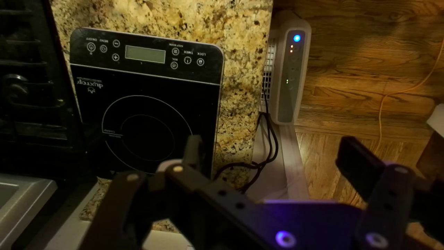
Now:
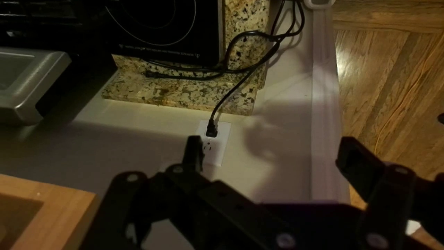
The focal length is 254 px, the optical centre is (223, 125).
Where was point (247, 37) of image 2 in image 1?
[234, 167]
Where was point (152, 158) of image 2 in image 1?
out of view
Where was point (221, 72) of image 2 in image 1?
hidden
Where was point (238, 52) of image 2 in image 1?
[224, 177]
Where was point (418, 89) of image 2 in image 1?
hidden
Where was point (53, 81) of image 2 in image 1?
[35, 214]
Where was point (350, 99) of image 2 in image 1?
[311, 192]
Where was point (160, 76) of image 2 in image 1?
hidden
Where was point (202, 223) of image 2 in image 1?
on the gripper
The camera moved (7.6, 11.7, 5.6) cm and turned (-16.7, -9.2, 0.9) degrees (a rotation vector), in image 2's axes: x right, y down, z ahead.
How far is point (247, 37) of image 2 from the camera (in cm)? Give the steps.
Same point in image 1: (234, 167)
Lens distortion: small
With the camera's turn undone = (234, 167) rotated by (16.7, 9.2, -0.9) degrees = (276, 92)
Parallax in y = 92 - 37 = 55 px
Pixels from centre = 92 - 125 = -33 px
Depth = (focal length · move down - pixels from centre · move ahead) / parallax = (254 · 11.7 - (-33) · 5.6) / 55 = (2971.8 - (-184.8)) / 55 = 3156.6 / 55 = 57.4 cm
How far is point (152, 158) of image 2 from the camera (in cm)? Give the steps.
Same point in image 1: out of view, so can't triangulate
Estimated depth ≈ 55.7 cm
